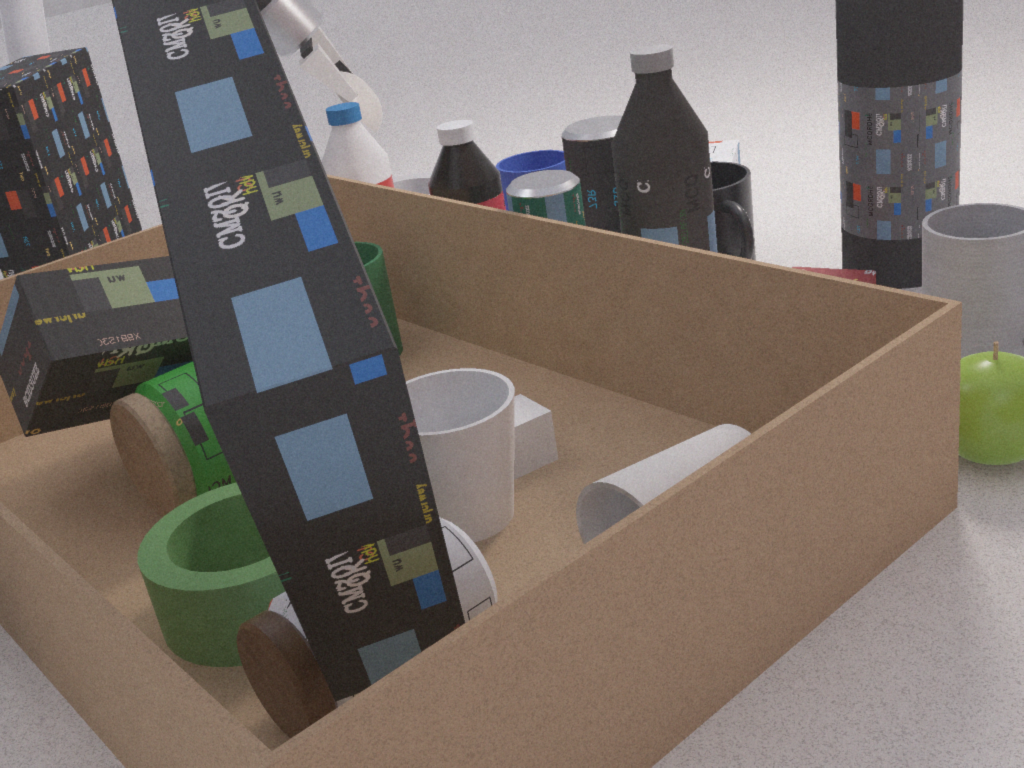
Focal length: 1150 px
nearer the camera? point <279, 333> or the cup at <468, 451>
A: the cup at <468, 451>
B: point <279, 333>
B: point <279, 333>
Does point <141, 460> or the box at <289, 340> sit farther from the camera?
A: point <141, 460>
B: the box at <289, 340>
A: point <141, 460>
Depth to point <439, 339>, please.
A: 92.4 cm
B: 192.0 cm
A: 92.4 cm
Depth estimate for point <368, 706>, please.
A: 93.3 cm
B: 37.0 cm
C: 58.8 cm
B: 37.0 cm
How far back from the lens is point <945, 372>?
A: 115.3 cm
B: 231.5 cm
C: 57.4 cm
C: 57.4 cm
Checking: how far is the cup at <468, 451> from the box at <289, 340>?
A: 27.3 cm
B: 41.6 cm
A: 27.3 cm
